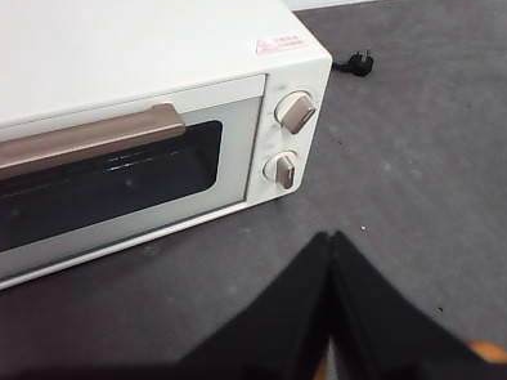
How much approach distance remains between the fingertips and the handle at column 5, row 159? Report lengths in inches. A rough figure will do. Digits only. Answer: 9
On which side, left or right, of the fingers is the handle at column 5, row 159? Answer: left
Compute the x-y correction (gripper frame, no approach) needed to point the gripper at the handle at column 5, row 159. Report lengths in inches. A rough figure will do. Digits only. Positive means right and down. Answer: -8, 3
